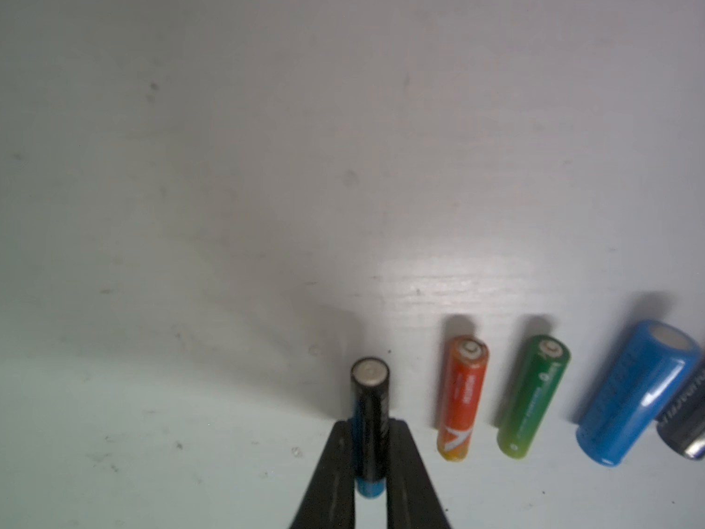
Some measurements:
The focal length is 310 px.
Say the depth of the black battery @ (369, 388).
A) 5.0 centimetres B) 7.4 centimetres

B

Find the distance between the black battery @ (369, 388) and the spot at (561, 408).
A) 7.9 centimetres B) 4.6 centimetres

A

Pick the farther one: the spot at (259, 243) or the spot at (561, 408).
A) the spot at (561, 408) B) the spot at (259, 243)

A

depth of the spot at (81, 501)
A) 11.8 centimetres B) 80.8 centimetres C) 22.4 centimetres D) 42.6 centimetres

A

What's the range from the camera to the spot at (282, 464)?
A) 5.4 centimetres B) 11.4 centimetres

B

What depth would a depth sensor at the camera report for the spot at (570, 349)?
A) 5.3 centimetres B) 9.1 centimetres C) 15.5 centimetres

B

